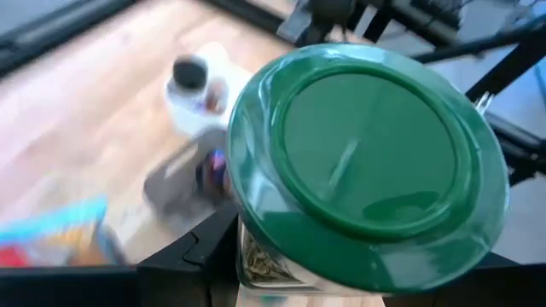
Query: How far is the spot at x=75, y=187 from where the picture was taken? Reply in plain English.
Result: 0.349 m or so.
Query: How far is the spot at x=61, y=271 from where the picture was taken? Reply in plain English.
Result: 0.035 m or so.
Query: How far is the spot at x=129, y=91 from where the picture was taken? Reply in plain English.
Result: 0.453 m or so.
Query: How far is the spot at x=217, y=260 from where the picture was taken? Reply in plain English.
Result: 0.066 m or so.
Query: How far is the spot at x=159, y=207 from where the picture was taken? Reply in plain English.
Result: 0.361 m or so.
